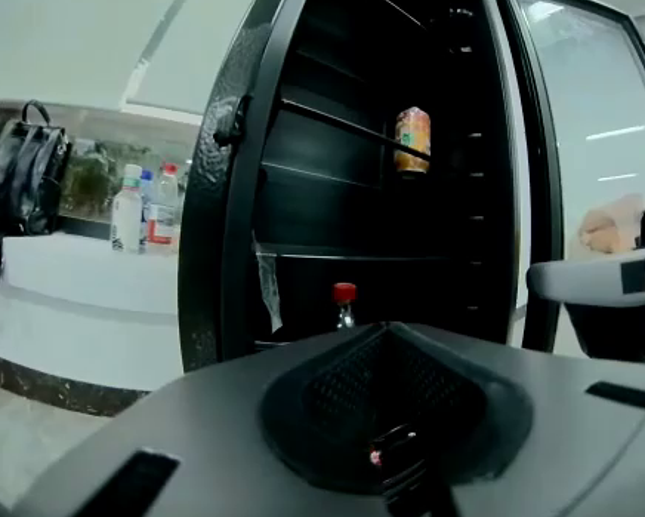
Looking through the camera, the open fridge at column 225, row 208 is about 10.9 centimeters away.
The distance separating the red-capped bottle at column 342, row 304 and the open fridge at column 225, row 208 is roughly 20.2 centimeters.
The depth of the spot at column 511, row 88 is 20.3 centimeters.
